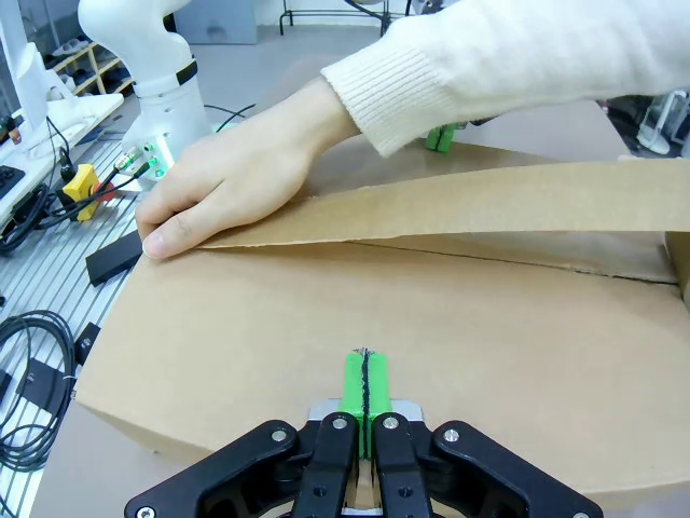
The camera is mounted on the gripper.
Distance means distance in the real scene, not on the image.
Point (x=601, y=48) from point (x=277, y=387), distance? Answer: approximately 25.0 centimetres
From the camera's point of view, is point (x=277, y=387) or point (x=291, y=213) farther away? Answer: point (x=291, y=213)
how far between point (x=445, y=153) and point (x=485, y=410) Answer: approximately 21.3 centimetres
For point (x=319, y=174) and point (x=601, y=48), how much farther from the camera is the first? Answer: approximately 11.2 centimetres
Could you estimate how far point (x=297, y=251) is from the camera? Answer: approximately 22.0 centimetres
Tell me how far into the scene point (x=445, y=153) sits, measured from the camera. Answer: approximately 30.0 centimetres
